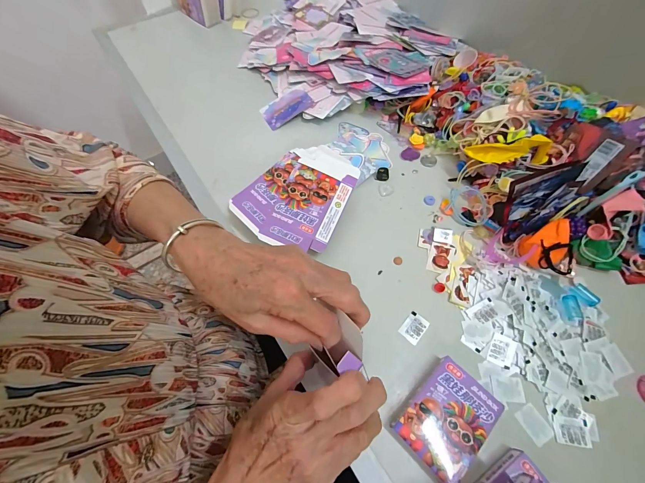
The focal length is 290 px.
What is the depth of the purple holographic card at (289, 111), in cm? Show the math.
Opposite edges: (265, 121), (307, 93)
True size ≈ 9.1 cm
Size in pixels = √((307 - 265)² + (121 - 93)²) = 50 px
Distance from the camera = focal length · true size / size in pixels = 290 · 9.1 / 50 = 52.8 cm
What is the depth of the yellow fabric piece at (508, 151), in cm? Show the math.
Opposite edges: (463, 149), (550, 149)
True size ≈ 11.6 cm
Size in pixels = 550 - 463 = 87 px
Distance from the camera = focal length · true size / size in pixels = 290 · 11.6 / 87 = 38.7 cm
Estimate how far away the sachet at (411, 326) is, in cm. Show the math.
Opposite edges: (422, 316), (406, 339)
True size ≈ 3.2 cm
Size in pixels = √((422 - 406)² + (339 - 316)²) = 28 px
Distance from the camera = focal length · true size / size in pixels = 290 · 3.2 / 28 = 33.1 cm
